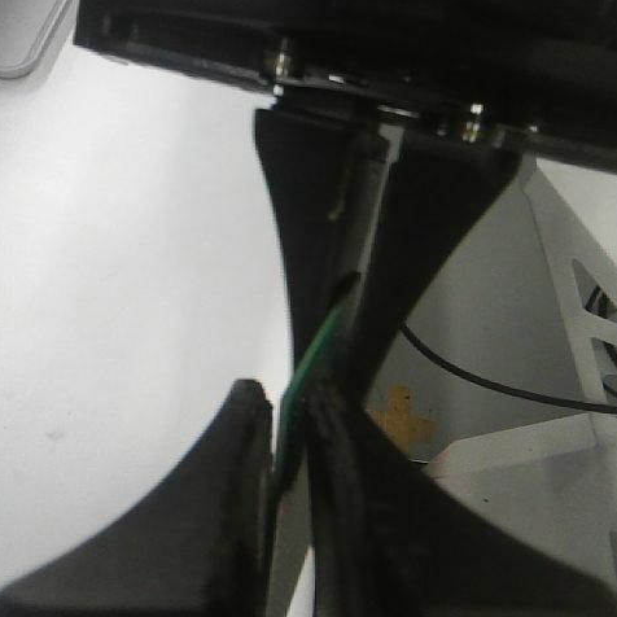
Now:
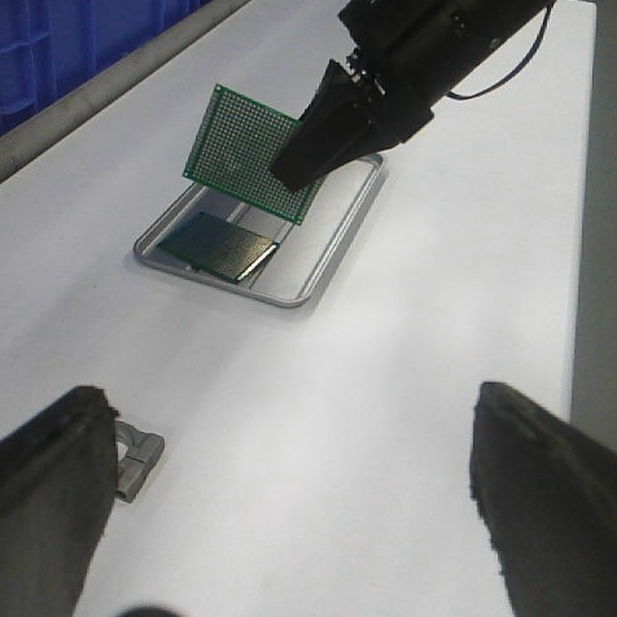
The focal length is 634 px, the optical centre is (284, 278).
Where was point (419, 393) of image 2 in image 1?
[180, 163]
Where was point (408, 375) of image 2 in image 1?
[168, 144]
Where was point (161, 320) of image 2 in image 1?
out of view
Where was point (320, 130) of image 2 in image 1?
out of view
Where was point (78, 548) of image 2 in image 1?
on the gripper
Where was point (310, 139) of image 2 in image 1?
out of view
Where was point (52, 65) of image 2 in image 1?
out of view
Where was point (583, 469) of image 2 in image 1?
on the gripper
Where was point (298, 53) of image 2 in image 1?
out of view
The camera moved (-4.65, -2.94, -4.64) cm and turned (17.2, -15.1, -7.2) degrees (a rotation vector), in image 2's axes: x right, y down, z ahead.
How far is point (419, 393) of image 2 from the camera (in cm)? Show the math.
In image 1: (180, 163)
Lens distortion: small
Corrected for the turn = (180, 163) rotated by (-17.2, 15.1, 7.2) degrees = (352, 354)
Parallax in x = 352 - 419 = -67 px
Pixels from centre = 352 - 284 = 68 px
Depth = (focal length * move right - pixels from centre * move ahead) / parallax = (634 * (-4.65) - 68 * (-4.64)) / (-67) = (-2948.1 - (-315.52)) / (-67) = -2632.58 / (-67) = 39.3 cm
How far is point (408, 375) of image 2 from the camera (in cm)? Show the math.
In image 1: (168, 144)
Lens distortion: small
Corrected for the turn = (168, 144) rotated by (-17.2, 15.1, 7.2) degrees = (343, 335)
Parallax in x = 343 - 408 = -65 px
Pixels from centre = 343 - 284 = 59 px
Depth = (focal length * move right - pixels from centre * move ahead) / parallax = (634 * (-4.65) - 59 * (-4.64)) / (-65) = (-2948.1 - (-273.76)) / (-65) = -2674.34 / (-65) = 41.1 cm
